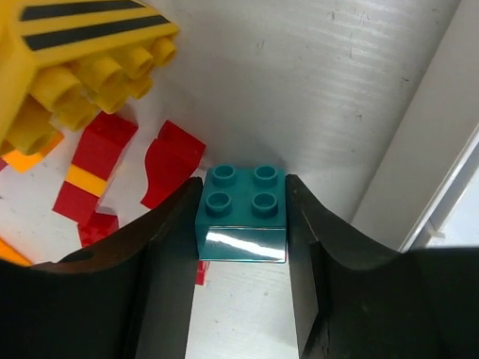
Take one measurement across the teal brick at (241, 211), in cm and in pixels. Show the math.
Actual size ≈ 3.6 cm
Edges: (240, 260), (242, 167)
Apparent size = √((242 - 240)² + (260 - 167)²) = 93 px
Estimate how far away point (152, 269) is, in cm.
7.4
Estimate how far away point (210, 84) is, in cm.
13.8
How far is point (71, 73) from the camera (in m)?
0.082
